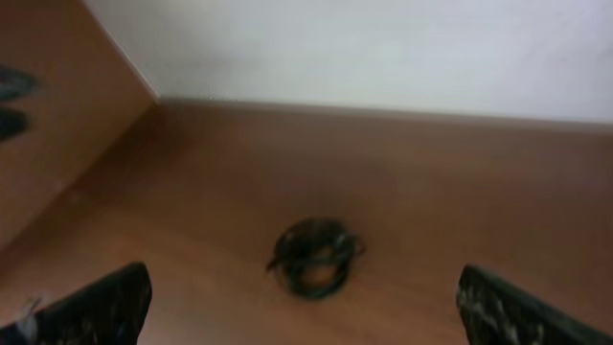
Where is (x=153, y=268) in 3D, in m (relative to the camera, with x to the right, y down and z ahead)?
(-0.297, 0.193, 0.611)

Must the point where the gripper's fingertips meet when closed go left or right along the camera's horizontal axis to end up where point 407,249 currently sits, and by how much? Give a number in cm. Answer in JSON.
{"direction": "right", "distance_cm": 16.3}

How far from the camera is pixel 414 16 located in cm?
53.1

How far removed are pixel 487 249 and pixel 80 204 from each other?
944mm

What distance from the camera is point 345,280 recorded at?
0.483 metres

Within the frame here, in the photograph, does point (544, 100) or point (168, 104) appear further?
point (168, 104)

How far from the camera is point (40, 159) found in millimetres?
831

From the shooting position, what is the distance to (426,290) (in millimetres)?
439

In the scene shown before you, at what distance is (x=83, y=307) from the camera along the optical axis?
6.8 centimetres

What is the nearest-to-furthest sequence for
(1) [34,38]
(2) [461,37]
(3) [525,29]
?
(3) [525,29] → (2) [461,37] → (1) [34,38]

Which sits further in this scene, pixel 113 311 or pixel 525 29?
pixel 525 29

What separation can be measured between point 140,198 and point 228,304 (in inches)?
15.93

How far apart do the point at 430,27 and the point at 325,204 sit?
1.189 feet

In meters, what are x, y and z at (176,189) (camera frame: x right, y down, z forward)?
(-0.307, 0.044, 0.749)

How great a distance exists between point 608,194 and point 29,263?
115.1 centimetres

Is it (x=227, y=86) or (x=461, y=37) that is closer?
(x=461, y=37)

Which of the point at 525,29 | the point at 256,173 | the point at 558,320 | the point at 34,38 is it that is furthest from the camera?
the point at 34,38

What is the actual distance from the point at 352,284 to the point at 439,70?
0.421 m

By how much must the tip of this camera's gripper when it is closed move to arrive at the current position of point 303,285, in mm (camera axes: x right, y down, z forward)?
(-1, 148, 404)

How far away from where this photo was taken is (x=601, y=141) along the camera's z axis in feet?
1.655

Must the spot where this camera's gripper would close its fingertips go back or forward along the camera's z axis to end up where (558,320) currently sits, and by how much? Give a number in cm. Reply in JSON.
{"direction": "back", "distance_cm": 3.3}

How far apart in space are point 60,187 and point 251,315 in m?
0.758

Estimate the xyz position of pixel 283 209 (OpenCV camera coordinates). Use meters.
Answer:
(-0.039, 0.075, 0.611)

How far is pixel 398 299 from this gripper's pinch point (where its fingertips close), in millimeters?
403

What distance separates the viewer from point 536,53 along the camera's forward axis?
49.1cm

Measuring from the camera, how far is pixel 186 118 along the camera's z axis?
95.5cm

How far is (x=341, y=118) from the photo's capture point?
738 mm
